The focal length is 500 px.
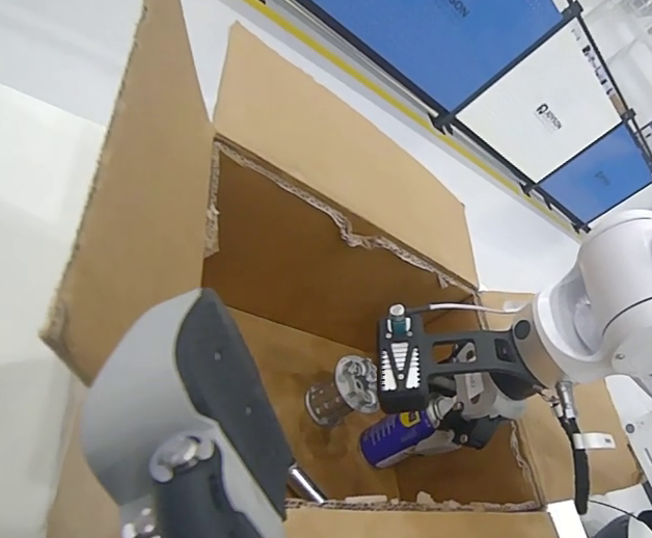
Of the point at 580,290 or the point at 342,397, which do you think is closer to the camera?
the point at 580,290

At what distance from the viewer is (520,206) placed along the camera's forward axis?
381.9cm

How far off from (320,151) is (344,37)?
256.4cm

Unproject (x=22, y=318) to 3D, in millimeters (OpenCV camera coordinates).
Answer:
(-197, 34, 385)

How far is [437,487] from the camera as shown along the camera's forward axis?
1.519 ft

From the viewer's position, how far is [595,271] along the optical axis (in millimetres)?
299

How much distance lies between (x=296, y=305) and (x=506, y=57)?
9.785ft

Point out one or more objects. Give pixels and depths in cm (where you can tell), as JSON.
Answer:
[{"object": "can", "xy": [390, 442], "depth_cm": 46.7}, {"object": "hub", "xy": [352, 377], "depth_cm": 45.9}, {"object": "box", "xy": [138, 168]}]

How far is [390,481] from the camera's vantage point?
0.500 metres

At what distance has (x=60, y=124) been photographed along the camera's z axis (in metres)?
0.494

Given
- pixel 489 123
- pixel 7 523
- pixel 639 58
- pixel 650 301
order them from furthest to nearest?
pixel 639 58 > pixel 489 123 > pixel 7 523 > pixel 650 301

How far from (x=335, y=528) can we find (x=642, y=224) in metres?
0.261

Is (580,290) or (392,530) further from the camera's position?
(580,290)

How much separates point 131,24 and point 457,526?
70.50 inches

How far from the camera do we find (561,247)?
409.6 cm

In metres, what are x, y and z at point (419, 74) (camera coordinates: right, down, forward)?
(0.548, -1.163, 2.982)

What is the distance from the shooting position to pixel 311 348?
53.6cm

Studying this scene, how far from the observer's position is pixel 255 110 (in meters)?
0.386
